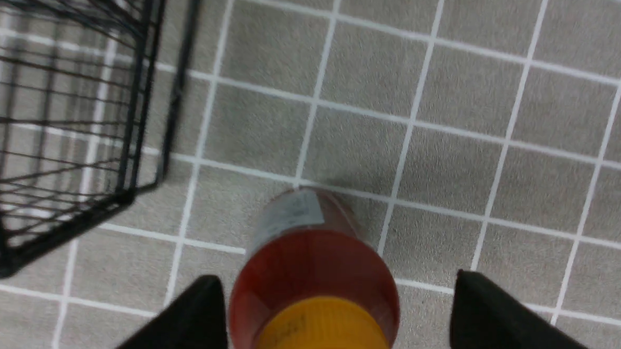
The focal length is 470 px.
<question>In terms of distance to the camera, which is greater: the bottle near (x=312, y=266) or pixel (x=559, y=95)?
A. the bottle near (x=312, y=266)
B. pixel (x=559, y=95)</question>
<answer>B</answer>
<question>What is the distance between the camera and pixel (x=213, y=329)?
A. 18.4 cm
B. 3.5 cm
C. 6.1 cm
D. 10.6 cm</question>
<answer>D</answer>
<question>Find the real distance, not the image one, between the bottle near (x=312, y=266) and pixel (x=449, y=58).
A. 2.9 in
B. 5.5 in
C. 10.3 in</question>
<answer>B</answer>
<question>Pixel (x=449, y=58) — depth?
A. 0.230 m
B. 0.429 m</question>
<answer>A</answer>
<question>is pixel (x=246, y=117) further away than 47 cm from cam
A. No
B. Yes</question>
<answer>A</answer>
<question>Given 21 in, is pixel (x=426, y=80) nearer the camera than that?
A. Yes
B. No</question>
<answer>A</answer>
